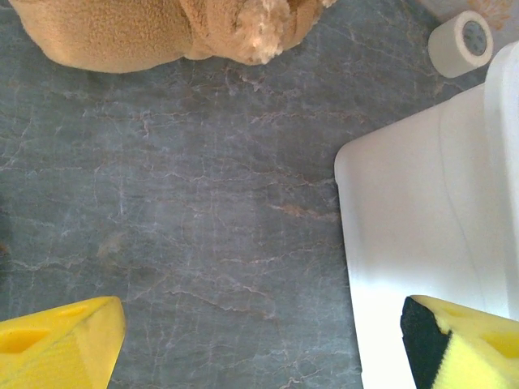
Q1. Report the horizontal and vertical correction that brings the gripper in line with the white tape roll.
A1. right 230 mm, up 72 mm

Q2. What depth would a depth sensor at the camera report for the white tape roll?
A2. 364 mm

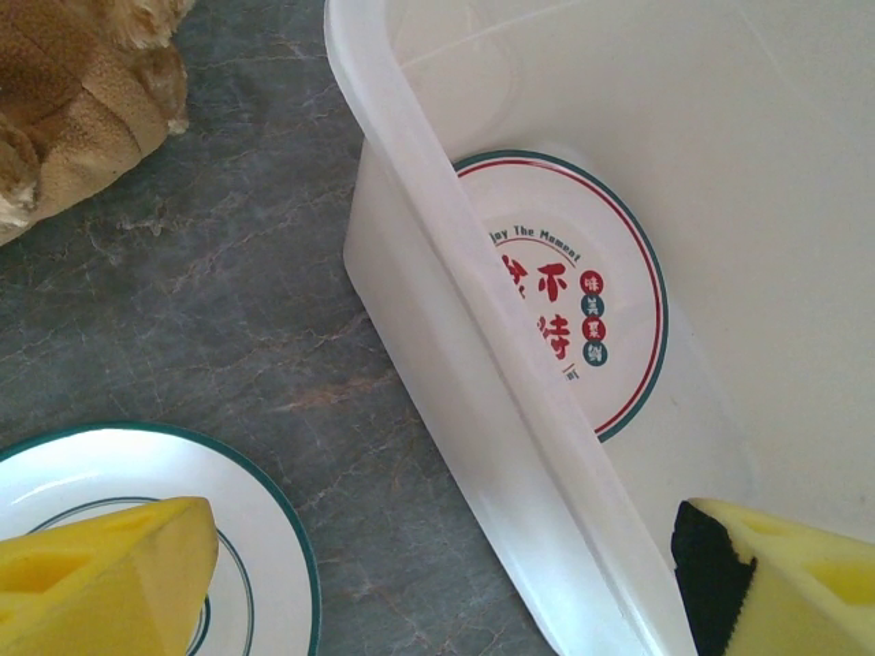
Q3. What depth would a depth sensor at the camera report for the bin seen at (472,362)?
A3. 195 mm

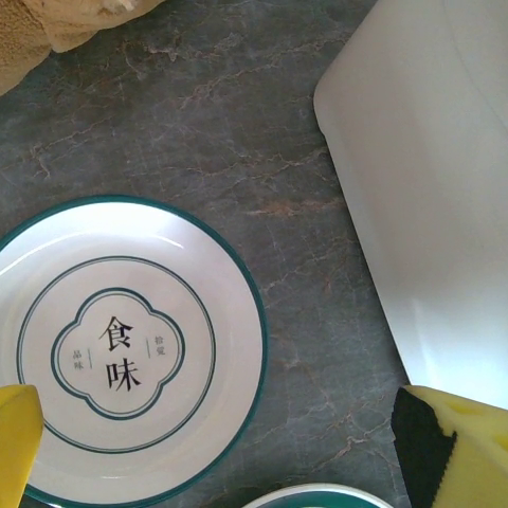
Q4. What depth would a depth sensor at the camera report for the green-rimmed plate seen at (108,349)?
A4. 249 mm

